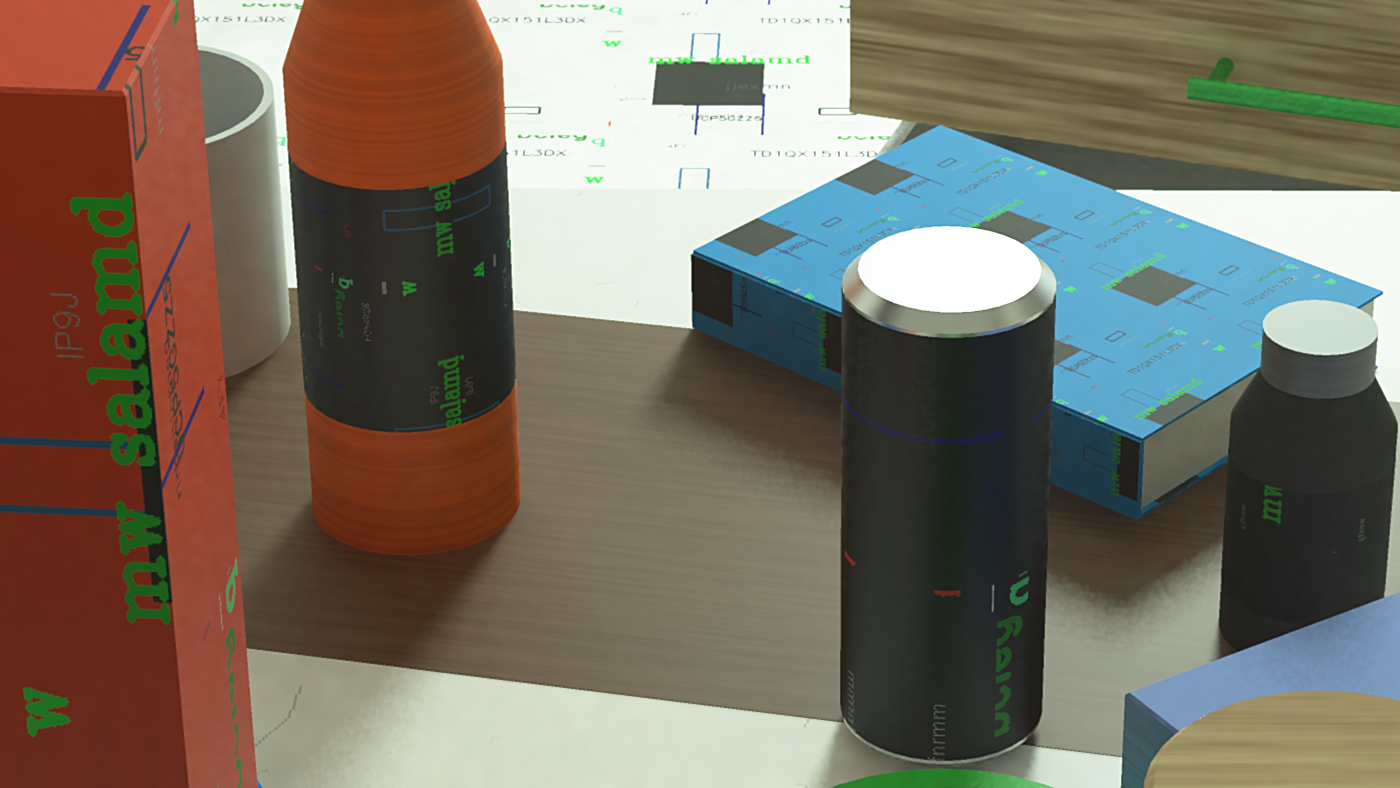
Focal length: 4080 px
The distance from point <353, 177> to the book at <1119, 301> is 25.4 cm.
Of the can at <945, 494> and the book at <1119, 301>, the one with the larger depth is the book.
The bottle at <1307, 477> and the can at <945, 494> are 11.1 cm apart.
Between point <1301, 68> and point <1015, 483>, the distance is 95.3 cm.
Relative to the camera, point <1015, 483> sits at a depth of 101.5 cm.
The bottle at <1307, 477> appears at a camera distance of 106.4 cm.
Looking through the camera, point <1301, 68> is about 192.9 cm away.
